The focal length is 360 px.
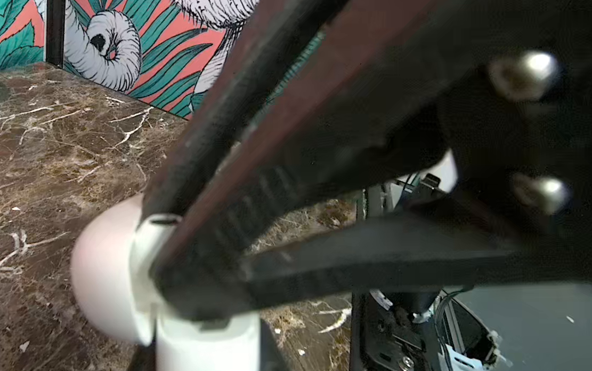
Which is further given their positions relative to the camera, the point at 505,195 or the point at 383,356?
the point at 383,356

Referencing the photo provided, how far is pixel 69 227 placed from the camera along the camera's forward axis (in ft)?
1.20

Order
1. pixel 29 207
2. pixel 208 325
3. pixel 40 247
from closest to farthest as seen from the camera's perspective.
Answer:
pixel 208 325 → pixel 40 247 → pixel 29 207

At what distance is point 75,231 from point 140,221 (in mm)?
367

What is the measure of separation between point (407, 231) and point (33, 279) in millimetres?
359

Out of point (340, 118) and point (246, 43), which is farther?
point (246, 43)

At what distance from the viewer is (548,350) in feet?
1.68

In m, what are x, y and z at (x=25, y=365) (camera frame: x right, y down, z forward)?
(-0.207, 0.132, 0.253)

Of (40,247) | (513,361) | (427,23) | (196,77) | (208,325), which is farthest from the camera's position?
(196,77)

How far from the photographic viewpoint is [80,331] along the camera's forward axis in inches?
11.49

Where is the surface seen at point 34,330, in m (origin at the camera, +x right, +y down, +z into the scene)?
(-0.218, 0.116, 0.274)

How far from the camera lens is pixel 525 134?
5.9 cm

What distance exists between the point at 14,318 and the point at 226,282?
1.052 ft

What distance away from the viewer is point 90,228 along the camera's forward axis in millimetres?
67

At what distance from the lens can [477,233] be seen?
7.5 cm

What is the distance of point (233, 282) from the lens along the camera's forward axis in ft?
0.22

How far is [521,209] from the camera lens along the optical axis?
0.07 meters

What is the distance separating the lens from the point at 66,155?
0.46m

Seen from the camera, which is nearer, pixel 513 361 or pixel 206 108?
pixel 206 108

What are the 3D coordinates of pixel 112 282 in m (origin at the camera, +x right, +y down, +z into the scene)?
(-0.032, 0.016, 0.060)

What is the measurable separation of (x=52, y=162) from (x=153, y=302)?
48.4 cm
